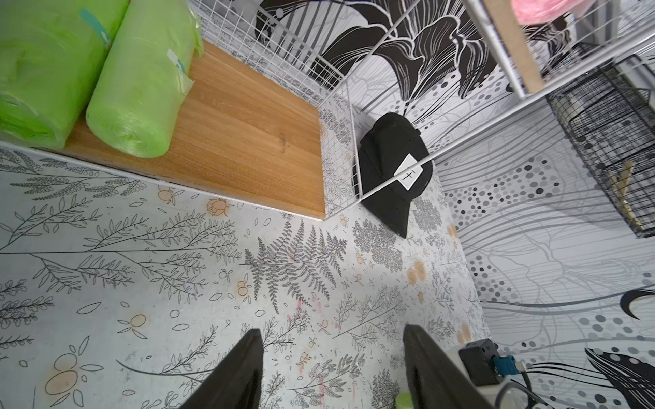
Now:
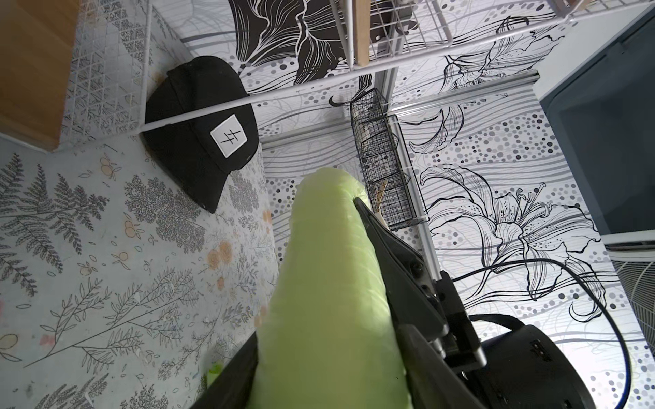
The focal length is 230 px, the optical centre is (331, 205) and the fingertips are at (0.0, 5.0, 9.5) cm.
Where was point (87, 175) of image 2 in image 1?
[336, 228]
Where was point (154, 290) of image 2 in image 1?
[378, 300]
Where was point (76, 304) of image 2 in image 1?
[344, 306]
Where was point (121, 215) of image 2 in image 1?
[354, 250]
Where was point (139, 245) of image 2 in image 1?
[365, 269]
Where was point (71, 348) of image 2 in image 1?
[346, 333]
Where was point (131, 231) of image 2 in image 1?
[360, 259]
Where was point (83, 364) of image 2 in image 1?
[353, 344]
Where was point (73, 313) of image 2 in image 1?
[344, 312]
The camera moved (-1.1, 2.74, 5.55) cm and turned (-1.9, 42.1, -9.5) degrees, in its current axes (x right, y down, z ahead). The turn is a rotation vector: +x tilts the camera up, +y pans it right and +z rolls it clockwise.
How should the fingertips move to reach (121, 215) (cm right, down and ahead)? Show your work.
Match in image 1: (354, 250)
Lens distortion: small
Corrected for the turn = (354, 250) rotated by (1.9, -42.1, 9.5) degrees = (153, 239)
Parallax in x = 153 - 121 = 32 px
Pixels from centre = 153 - 331 = -178 px
Depth = (focal length · move right - pixels from centre · move ahead) / parallax = (230 · (-1.1) - (-178) · 5.55) / 32 = (-253 - (-987.9)) / 32 = 734.9 / 32 = 23.0 cm
Right of the camera = (x - centre x) · depth / focal length = (121 - 331) · 23.0 / 230 = -21.0 cm
Down from the camera = (y - centre y) · depth / focal length = (215 - 205) · 23.0 / 230 = 1.0 cm
Offset = (right, down, depth) - fingertips = (-21.0, 1.0, 23.0) - (0.0, 5.0, 9.5) = (-21.0, -4.0, 13.5) cm
Between the fingers? no
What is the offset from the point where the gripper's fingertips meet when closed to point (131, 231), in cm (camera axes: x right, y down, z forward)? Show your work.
Match in image 1: (360, 259)
Lens distortion: small
Corrected for the turn = (360, 259) rotated by (1.9, -42.1, 9.5) degrees = (160, 250)
Parallax in x = 160 - 131 = 29 px
Pixels from centre = 160 - 331 = -171 px
Depth = (focal length · move right - pixels from centre · move ahead) / parallax = (230 · (-1.1) - (-171) · 5.55) / 29 = (-253 - (-949.05)) / 29 = 696.05 / 29 = 24.0 cm
Right of the camera ≈ -21.0 cm
Down from the camera ≈ 2.5 cm
Offset = (right, down, depth) - fingertips = (-21.0, 2.5, 24.0) - (0.0, 5.0, 9.5) = (-21.0, -2.5, 14.5) cm
Between the fingers? no
